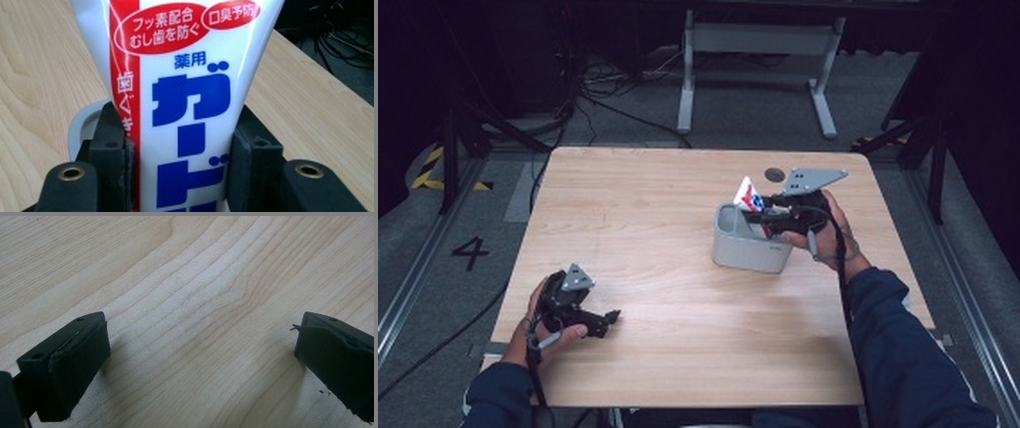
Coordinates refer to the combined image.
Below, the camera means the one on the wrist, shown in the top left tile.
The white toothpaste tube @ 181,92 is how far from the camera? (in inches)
About 3.0 inches.

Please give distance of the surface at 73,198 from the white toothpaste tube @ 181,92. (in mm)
Just about 35 millimeters.

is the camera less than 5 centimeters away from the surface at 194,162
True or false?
false

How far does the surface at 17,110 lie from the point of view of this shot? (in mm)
279 millimeters or so.

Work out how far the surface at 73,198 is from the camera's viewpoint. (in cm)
I'd say 5.9 centimeters.

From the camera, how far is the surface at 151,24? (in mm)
Roughly 70 millimeters from the viewpoint.

